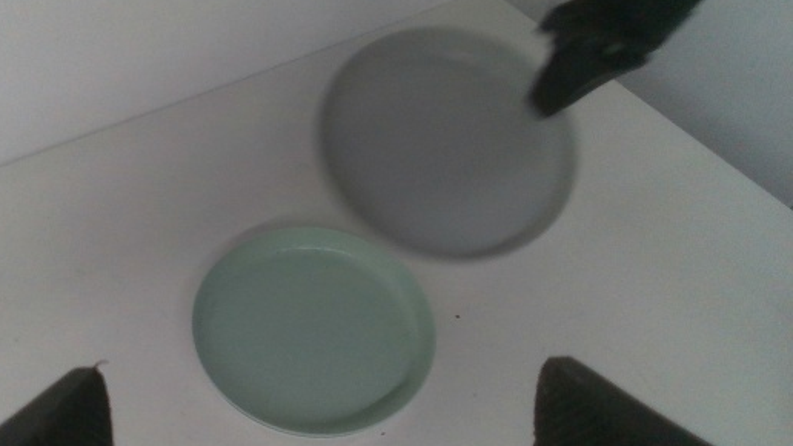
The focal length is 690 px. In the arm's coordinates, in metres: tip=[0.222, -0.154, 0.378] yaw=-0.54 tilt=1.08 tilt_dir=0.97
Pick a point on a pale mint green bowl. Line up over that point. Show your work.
Pale mint green bowl: at (312, 325)
Going straight down, the gripper lands: below the image
Offset right in the image ≈ 0.036 m
Offset up in the image ≈ 0.239 m
Image right, in the arm's axes = (cos(yaw), sin(yaw)) = (cos(-0.54), sin(-0.54)) = (0.858, -0.514)
Image up, in the arm's axes = (-sin(yaw), cos(yaw)) = (0.514, 0.858)
Move = offset right · image right + offset up · image up = 0.036 · (0.858, -0.514) + 0.239 · (0.514, 0.858) = (0.154, 0.187) m
Target = tip + move = (0.222, -0.154) + (0.154, 0.187) = (0.376, 0.033) m
Length of the move = √(0.154² + 0.187²) = 0.242 m
Lined up before the move (within 0.02 m)? 0.242 ≥ 0.02, so no
